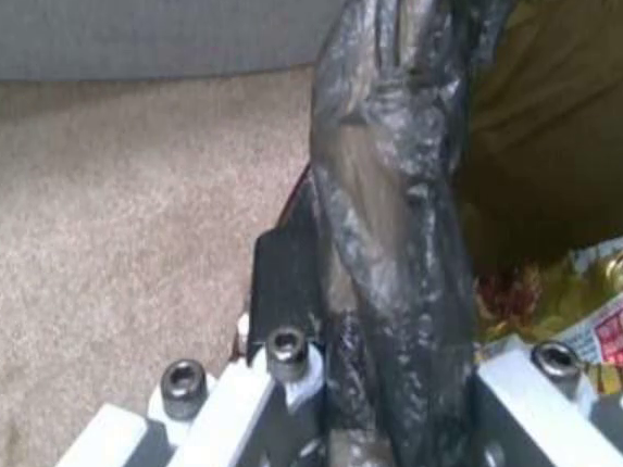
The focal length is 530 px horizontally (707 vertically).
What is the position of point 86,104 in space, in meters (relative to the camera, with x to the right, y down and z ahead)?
(-0.231, -0.098, 0.523)

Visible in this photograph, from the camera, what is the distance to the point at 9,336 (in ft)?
1.386

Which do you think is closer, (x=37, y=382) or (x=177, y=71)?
(x=37, y=382)

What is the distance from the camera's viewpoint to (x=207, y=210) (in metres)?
0.502

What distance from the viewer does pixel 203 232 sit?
1.613ft

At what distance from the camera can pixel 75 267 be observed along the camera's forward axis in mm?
456

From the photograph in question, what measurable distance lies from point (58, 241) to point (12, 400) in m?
0.109

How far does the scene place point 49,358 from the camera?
0.422 metres

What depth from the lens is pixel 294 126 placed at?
55.6 cm

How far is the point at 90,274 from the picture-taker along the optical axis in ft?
1.496

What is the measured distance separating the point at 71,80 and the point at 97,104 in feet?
0.108

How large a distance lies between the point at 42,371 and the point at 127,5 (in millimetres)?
253

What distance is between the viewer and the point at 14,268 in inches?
17.51

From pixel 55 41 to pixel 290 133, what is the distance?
0.786 ft

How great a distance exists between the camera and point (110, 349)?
17.09 inches

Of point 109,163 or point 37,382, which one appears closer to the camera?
point 37,382

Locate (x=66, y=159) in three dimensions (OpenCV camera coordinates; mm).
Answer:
(-237, -54, 495)

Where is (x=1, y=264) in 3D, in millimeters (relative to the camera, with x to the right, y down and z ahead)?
(-270, 20, 444)

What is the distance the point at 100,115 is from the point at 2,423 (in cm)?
23.6

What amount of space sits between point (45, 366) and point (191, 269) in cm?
13.3

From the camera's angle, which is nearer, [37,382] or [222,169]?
[37,382]
